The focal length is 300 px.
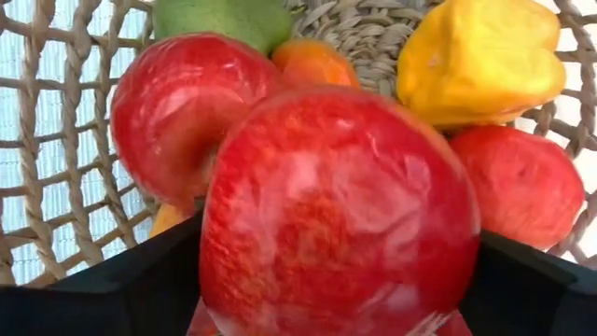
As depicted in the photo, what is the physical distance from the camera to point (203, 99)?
0.109 meters

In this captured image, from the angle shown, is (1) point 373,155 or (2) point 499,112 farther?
(2) point 499,112

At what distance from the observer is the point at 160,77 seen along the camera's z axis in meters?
0.111

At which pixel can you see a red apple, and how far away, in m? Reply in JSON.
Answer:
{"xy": [340, 215], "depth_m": 0.067}

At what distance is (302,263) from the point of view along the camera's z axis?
6.8cm

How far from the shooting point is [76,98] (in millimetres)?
164

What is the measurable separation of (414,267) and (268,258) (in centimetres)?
3.4

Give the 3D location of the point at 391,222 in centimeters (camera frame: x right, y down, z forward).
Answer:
(2.1, 1.2, 6.7)

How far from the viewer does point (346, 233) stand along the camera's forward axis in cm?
6.7

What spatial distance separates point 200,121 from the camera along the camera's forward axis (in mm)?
111

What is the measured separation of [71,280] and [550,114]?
24.9 cm

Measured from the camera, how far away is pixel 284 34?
193 millimetres

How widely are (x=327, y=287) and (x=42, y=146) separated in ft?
0.561

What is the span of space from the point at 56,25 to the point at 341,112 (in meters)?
0.156

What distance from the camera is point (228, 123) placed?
0.367 feet

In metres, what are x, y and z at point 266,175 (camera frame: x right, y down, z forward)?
(-0.007, 0.001, 0.068)

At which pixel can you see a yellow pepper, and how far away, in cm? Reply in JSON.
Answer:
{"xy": [480, 61], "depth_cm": 15.0}

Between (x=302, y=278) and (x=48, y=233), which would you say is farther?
(x=48, y=233)
